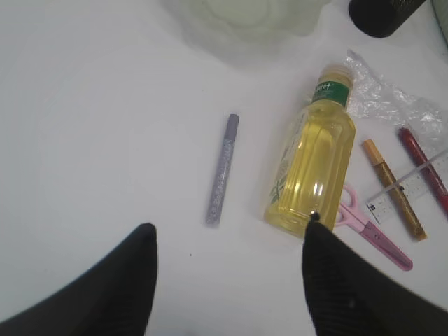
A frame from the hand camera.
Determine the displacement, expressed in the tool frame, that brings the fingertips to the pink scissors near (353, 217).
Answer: 13.8 centimeters to the right, 12.3 centimeters down, 23.3 centimeters forward.
